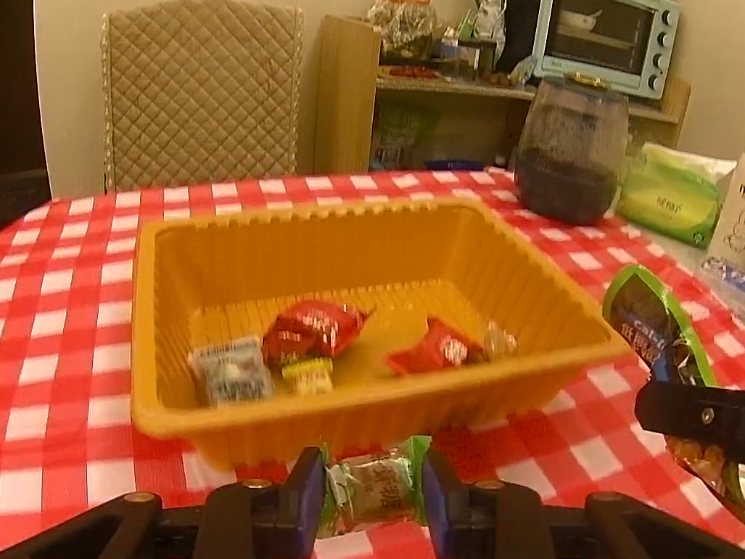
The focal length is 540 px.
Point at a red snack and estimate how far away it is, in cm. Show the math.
Pixel: (315, 326)
Opposite edges: (266, 335), (365, 322)
Span in pixels = sqrt((365 - 266)**2 + (335 - 322)**2) = 100 px
True span ~ 6.6 cm
Distance = focal length * true span / span in pixels = 540 * 6.6 / 100 = 35.6 cm
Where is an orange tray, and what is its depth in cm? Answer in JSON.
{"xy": [214, 280], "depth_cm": 39.4}
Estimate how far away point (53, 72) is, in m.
1.071
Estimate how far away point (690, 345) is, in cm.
18.3
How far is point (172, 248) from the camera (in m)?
0.373
